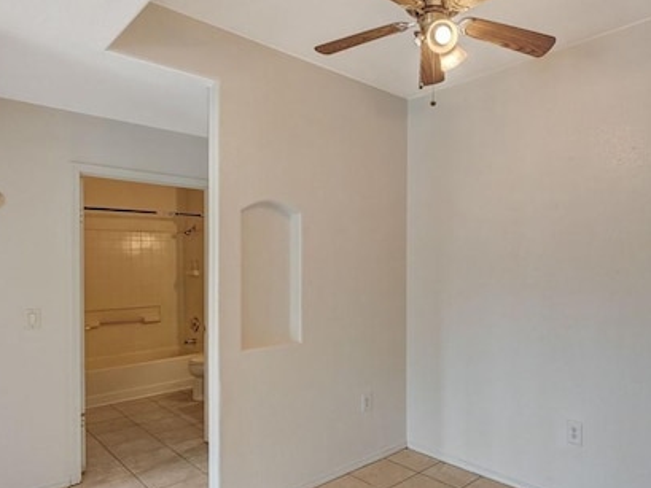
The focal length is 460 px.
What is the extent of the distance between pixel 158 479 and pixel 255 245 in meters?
1.71

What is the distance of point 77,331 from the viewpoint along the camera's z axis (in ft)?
10.5

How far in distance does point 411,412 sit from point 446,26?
2.66m

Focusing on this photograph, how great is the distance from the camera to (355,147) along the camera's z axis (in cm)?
315

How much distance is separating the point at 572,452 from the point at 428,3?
2415 millimetres

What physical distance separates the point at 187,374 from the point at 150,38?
3.94 metres

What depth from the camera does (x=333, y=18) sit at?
93.4 inches

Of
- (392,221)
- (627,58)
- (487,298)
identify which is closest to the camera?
(627,58)

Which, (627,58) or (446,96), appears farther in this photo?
(446,96)

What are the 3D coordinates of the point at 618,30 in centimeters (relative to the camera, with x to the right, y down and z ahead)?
(154, -112, 227)

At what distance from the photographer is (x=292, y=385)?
2.79 m

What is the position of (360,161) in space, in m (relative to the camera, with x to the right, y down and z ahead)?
(0.26, -0.56, 3.17)

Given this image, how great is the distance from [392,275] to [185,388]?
316cm

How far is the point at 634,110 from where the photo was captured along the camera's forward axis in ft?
7.22

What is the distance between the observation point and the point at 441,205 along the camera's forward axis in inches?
125

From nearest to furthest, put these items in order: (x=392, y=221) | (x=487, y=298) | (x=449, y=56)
(x=449, y=56) → (x=487, y=298) → (x=392, y=221)

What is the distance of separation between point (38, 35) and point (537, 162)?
8.37ft

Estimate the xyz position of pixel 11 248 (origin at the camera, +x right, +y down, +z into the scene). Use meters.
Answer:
(-1.84, 0.04, 3.04)

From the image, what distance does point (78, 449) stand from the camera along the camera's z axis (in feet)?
10.3

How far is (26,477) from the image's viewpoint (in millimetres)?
2977

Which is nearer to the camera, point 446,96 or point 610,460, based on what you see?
point 610,460

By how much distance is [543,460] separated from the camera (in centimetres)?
249

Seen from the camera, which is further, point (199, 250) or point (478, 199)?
point (199, 250)
